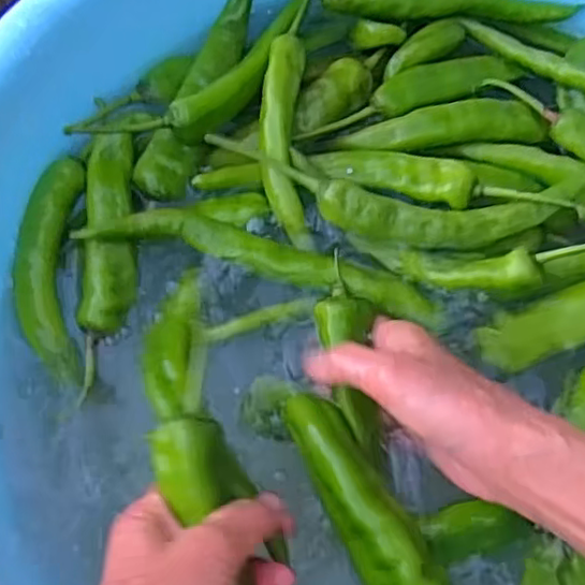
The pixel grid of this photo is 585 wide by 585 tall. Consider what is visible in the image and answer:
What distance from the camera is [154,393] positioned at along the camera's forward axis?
0.390m

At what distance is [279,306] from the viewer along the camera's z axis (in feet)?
1.371

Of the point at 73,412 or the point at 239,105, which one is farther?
the point at 239,105

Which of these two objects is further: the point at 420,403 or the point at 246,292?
the point at 246,292

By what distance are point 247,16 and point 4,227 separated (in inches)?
8.45

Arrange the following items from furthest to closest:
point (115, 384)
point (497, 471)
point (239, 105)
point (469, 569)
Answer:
point (239, 105)
point (115, 384)
point (469, 569)
point (497, 471)

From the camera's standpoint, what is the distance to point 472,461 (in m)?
0.328

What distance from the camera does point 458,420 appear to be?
1.066 ft

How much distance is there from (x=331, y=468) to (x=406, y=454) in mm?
51

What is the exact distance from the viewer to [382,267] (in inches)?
16.73

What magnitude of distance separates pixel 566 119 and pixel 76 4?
0.307m

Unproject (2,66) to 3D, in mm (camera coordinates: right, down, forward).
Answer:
(-164, -128, 405)

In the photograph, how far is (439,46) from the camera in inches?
19.10

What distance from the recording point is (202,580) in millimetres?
285

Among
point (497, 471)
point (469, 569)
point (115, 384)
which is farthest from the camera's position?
point (115, 384)

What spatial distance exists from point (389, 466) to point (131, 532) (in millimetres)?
147

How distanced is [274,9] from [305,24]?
0.081ft

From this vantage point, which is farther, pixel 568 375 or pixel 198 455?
pixel 568 375

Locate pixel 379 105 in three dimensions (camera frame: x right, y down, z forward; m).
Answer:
(0.056, -0.120, 0.467)

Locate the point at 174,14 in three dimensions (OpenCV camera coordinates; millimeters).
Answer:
(-78, -184, 476)

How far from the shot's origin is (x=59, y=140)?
45.3cm

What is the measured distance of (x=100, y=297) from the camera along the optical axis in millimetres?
415

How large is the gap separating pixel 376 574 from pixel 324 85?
11.67 inches
